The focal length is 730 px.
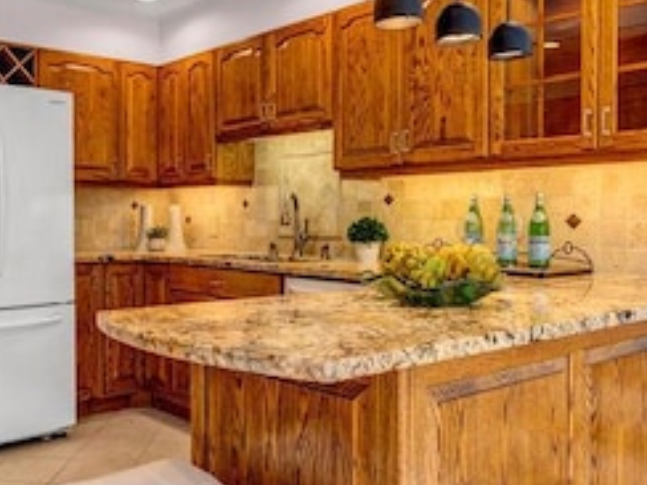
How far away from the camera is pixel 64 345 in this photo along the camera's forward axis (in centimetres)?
378

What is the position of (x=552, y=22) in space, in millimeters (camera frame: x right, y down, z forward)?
(843, -845, 2996)

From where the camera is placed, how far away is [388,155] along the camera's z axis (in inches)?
137

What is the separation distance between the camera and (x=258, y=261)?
3.96m

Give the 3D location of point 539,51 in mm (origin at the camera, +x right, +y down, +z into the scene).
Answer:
(799, -739, 3013)

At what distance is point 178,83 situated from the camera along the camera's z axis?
4688 mm

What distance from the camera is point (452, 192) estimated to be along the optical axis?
364cm

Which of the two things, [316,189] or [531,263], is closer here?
[531,263]

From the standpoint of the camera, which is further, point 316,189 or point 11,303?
point 316,189

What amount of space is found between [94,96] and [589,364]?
3.52 metres

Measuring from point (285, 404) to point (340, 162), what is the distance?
225 cm

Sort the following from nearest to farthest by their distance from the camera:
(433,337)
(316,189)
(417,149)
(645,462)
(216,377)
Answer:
(433,337) < (216,377) < (645,462) < (417,149) < (316,189)

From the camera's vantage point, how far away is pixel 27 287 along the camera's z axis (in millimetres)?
3616

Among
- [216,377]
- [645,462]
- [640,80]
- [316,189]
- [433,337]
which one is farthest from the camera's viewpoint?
[316,189]

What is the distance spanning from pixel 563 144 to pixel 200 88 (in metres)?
2.39

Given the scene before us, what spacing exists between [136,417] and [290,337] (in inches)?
128

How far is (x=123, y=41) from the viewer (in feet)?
15.4

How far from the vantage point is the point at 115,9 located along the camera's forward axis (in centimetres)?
459

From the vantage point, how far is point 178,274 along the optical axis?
4.23 metres

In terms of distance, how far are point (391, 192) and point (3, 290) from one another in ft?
6.76

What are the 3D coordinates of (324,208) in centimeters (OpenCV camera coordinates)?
(-2, -20, 430)

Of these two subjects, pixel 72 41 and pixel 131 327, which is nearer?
pixel 131 327

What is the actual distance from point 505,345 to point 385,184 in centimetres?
255
